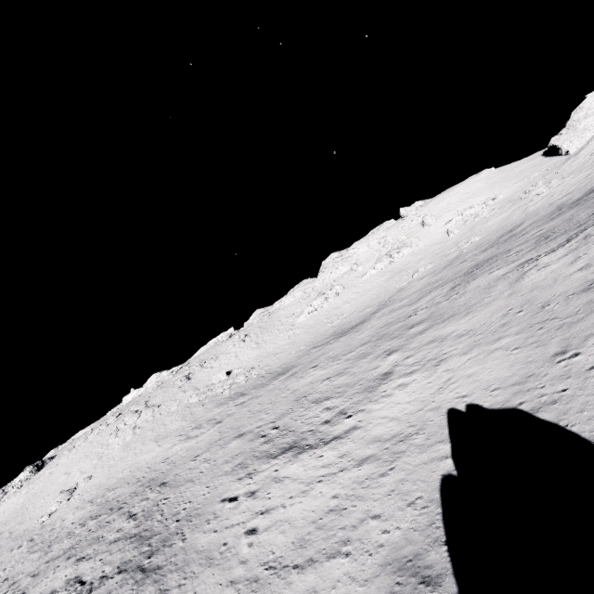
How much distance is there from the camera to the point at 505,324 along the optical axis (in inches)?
651

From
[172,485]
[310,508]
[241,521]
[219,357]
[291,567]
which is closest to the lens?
[291,567]

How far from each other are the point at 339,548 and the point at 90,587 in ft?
45.5

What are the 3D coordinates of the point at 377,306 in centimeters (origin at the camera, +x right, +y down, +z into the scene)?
(1183, 144, 4375)

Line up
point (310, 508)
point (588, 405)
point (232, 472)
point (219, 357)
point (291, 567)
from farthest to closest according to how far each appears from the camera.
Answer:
point (219, 357)
point (232, 472)
point (310, 508)
point (291, 567)
point (588, 405)

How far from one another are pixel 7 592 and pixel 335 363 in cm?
2735

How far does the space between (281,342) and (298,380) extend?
2218cm

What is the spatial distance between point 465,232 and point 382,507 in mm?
51575

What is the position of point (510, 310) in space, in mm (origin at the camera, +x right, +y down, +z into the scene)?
(12528, 792, 17469)

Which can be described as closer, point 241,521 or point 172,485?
point 241,521

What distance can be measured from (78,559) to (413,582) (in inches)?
845

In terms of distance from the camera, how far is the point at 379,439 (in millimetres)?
14453

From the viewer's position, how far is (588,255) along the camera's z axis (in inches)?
656

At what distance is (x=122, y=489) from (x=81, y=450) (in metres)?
24.3

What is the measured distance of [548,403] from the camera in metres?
10.3

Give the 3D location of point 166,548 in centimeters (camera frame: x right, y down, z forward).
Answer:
(-646, 1247, 1470)

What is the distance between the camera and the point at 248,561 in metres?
11.5

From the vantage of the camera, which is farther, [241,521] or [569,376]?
[241,521]

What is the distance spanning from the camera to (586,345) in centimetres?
1134

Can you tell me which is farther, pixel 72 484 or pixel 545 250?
pixel 72 484

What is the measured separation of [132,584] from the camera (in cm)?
1341

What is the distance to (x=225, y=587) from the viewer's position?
35.7 ft

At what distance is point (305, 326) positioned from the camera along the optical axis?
176 feet
